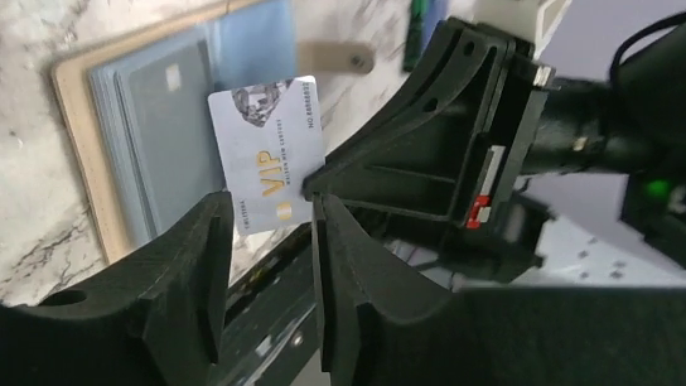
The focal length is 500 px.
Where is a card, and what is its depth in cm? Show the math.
Location: (265, 150)
Edges: (223, 165), (323, 145)
Size in the image = √((323 − 223)² + (165 − 145)²) = 102 px
Physical size ≈ 5.4 cm
Distance = focal length × physical size ÷ size in the image = 500 × 5.4 ÷ 102 = 26.5 cm
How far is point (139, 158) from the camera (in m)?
0.216
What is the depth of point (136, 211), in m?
0.226
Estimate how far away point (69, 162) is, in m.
0.206
